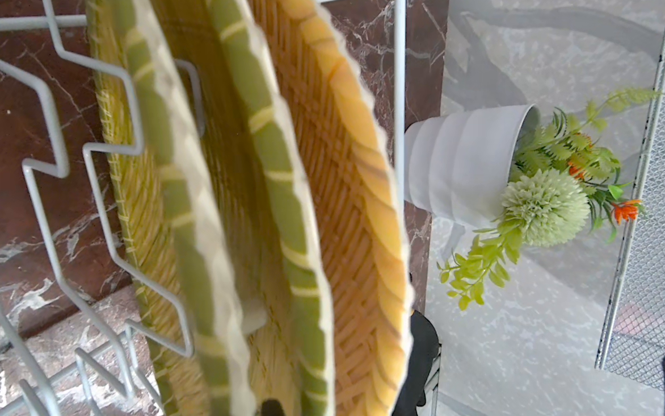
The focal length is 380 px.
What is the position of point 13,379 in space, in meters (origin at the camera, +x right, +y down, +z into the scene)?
(-0.157, 0.080, 0.161)

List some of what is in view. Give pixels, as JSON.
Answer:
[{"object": "woven plate", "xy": [171, 158]}]

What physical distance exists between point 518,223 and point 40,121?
1.223 ft

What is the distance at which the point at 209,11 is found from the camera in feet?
0.206

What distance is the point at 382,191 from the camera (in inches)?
3.51

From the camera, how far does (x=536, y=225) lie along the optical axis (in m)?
0.372

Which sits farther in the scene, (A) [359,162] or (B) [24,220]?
(B) [24,220]

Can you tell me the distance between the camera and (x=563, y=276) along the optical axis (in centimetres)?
60.1

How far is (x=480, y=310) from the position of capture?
0.673 meters

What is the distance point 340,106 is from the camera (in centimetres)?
9.1

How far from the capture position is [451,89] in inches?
24.54

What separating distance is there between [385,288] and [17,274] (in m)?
0.173

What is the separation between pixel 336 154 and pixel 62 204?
154 mm

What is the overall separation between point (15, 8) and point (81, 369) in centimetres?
17.2

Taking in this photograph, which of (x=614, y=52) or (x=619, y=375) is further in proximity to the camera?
(x=619, y=375)

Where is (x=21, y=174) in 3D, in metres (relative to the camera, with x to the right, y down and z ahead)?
(-0.144, -0.014, 0.151)

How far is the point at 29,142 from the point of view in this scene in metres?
0.152

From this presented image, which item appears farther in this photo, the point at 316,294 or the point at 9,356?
the point at 9,356
